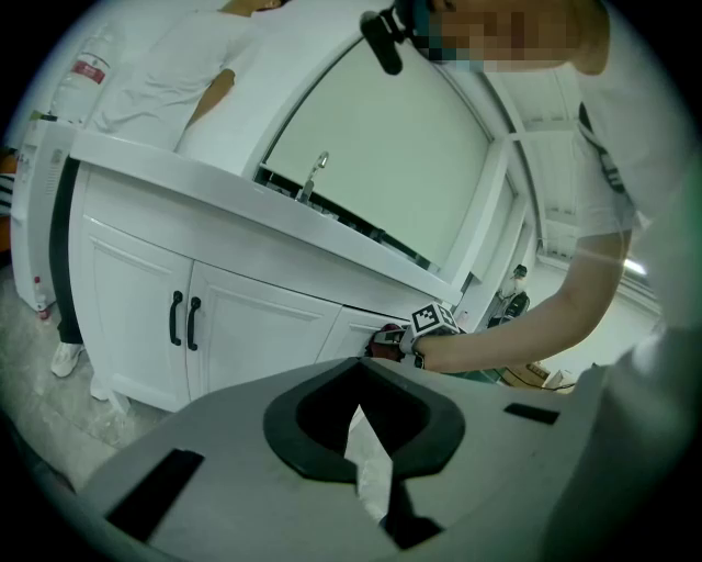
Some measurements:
Q1. Report the depth value at the surface at x=490, y=240. I need it in cm. Round it.
A1. 168cm.

Q2. Tell me the distance between the surface at x=329, y=158 and the tap near x=309, y=183. I need it in cm. Round it.
A2. 39cm.

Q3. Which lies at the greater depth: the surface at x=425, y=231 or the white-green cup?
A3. I don't see the white-green cup anywhere in the frame.

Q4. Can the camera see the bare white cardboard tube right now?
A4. No.

